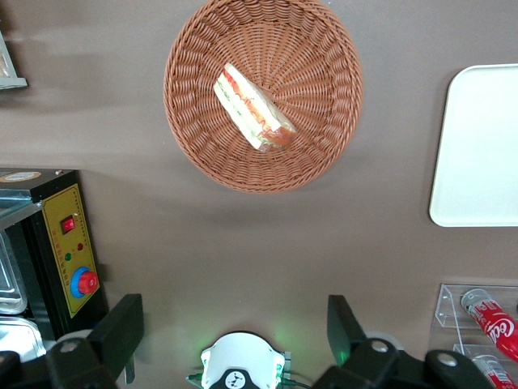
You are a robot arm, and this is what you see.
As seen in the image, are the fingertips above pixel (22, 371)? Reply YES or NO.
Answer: YES.
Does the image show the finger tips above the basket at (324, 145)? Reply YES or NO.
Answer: NO.
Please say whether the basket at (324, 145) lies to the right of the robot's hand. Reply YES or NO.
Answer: YES
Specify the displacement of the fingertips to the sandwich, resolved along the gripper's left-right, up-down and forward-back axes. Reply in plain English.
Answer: About 1 mm to the right, 130 mm up and 288 mm forward.
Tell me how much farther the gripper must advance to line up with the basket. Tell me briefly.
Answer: 352 mm or so.
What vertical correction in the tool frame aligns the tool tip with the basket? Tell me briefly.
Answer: 80 mm up relative to the gripper axis.
